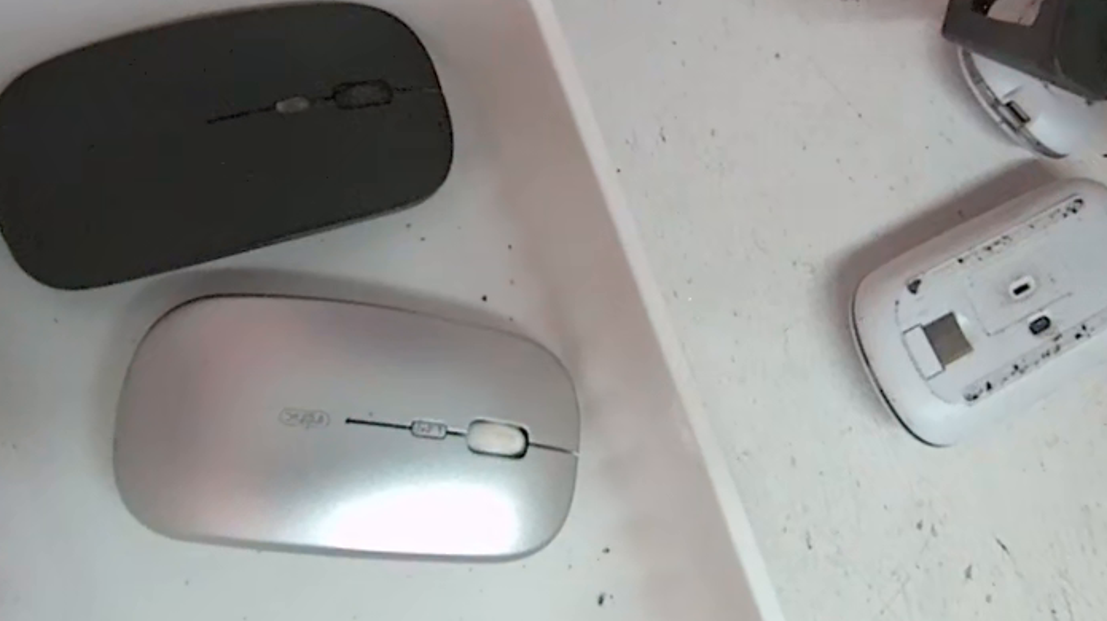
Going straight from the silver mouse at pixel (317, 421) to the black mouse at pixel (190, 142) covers 74 millimetres.
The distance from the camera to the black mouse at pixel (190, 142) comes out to 266 millimetres.
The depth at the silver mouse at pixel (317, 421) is 253 millimetres.
